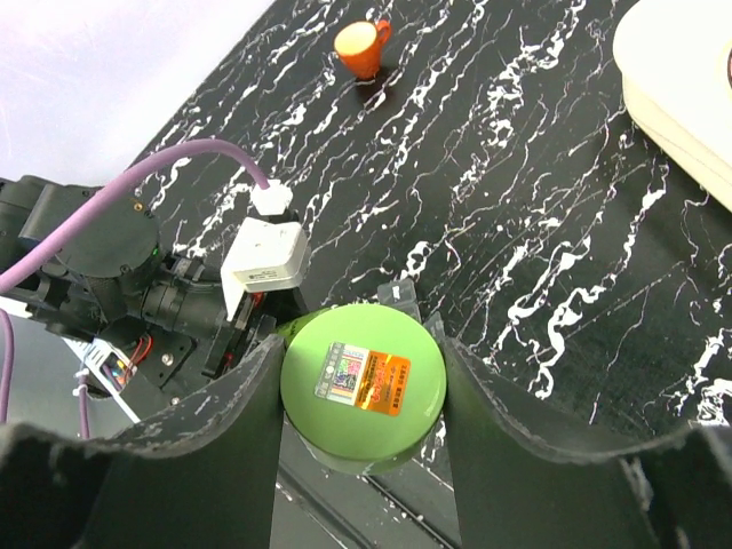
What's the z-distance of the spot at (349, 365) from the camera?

0.130 m.

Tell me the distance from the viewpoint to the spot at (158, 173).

0.716 m.

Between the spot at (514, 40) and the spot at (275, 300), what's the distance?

0.493 m.

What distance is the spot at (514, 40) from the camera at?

0.603 m.

